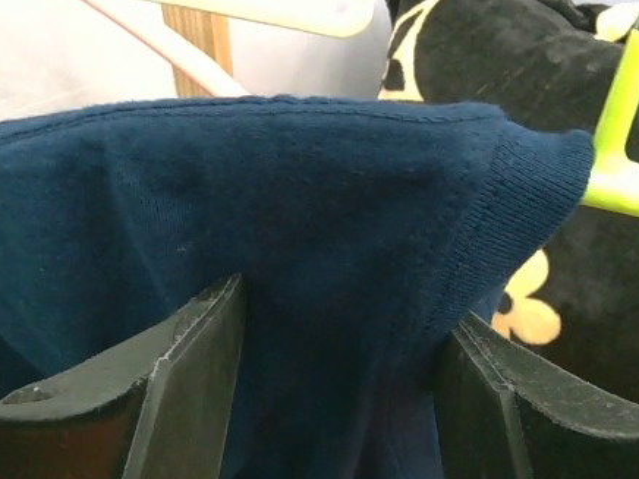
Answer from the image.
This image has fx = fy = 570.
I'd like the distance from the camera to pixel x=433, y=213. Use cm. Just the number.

10

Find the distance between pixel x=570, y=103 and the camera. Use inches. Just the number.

18

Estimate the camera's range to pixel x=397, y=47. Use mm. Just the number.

556

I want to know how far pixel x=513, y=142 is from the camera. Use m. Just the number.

0.09

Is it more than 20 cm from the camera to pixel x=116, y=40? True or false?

True.

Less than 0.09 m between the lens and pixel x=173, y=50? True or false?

False.

